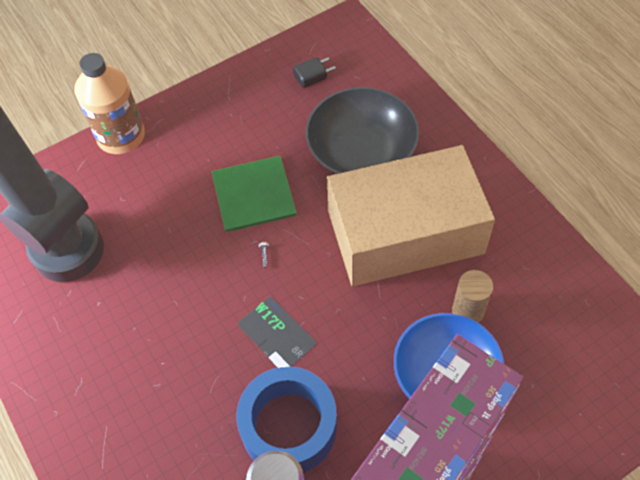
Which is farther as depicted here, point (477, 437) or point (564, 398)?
point (564, 398)

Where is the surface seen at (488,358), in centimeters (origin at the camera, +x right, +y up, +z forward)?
(13.1, -9.2, 62.8)

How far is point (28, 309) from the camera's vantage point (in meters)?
0.997

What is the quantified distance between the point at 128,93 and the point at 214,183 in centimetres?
15.9

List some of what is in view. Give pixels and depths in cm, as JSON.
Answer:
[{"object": "bottle", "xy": [108, 105], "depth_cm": 102.5}, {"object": "box", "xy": [409, 215], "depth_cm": 94.9}]

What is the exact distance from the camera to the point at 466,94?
192.3cm

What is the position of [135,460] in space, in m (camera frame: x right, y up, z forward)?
(-0.205, -0.245, 0.899)

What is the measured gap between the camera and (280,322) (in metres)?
0.976

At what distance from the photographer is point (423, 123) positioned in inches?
44.08

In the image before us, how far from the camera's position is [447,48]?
199.7cm

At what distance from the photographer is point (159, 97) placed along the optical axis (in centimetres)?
115.8

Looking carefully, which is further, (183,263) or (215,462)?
(183,263)

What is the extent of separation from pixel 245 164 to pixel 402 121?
8.64 inches

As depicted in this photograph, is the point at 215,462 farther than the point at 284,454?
Yes

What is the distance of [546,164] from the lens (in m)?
1.815

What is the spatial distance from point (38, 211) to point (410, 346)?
0.451 meters

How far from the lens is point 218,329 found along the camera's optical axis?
97.5cm

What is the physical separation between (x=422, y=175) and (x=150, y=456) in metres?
0.453
